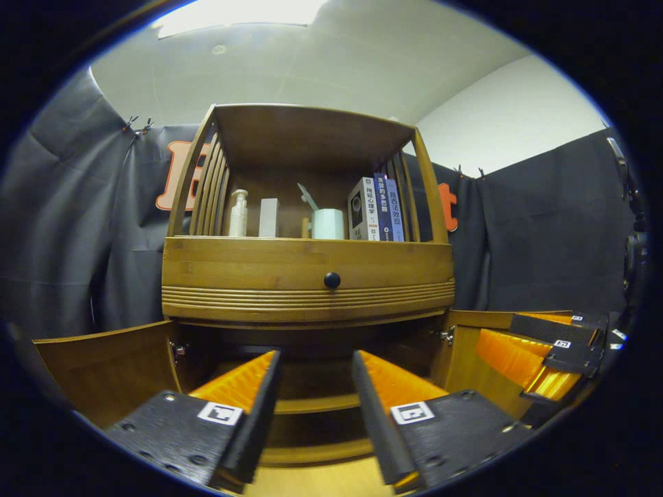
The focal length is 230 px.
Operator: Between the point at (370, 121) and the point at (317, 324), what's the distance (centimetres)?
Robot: 55.7
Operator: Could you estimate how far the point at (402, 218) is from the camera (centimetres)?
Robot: 60.2
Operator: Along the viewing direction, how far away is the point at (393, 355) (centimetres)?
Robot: 56.1
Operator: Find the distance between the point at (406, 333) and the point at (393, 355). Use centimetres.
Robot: 11.1
